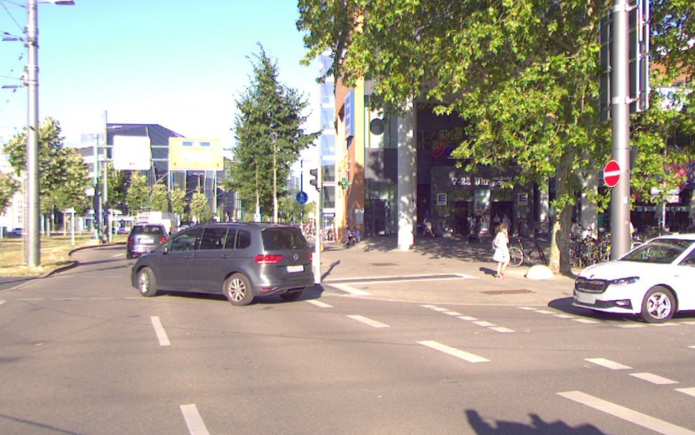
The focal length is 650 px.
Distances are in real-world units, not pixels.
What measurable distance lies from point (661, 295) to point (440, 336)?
4232 mm

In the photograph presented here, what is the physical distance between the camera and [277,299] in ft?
44.1

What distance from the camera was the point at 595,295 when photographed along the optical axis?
36.5ft

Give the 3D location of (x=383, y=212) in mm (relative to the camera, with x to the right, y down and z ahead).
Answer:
(2974, -407, 52844)

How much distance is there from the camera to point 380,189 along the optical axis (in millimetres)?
47516

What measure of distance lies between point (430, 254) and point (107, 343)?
2072 centimetres

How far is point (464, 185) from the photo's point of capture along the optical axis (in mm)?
44206

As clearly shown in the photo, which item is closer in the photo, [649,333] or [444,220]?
[649,333]

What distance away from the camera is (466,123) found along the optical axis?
66.4 feet

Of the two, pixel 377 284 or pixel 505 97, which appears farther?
pixel 505 97

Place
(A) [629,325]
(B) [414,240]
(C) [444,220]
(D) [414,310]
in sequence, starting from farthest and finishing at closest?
(C) [444,220] → (B) [414,240] → (D) [414,310] → (A) [629,325]

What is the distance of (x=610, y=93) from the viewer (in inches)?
635

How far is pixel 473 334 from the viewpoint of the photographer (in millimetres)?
8841

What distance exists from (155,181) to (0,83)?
54323 millimetres

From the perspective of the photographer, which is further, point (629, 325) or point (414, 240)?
point (414, 240)

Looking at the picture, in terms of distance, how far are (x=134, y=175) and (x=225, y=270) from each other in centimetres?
5366

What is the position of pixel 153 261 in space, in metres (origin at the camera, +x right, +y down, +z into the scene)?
(-4.24, 0.94, 14.43)

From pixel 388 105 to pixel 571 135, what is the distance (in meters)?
9.48

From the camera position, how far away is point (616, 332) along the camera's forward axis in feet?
29.8

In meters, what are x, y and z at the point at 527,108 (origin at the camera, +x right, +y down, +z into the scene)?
(5.44, -3.17, 19.47)

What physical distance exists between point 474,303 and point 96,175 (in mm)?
39526

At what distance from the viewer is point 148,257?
1437 cm

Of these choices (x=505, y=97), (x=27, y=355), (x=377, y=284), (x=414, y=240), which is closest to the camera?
(x=27, y=355)
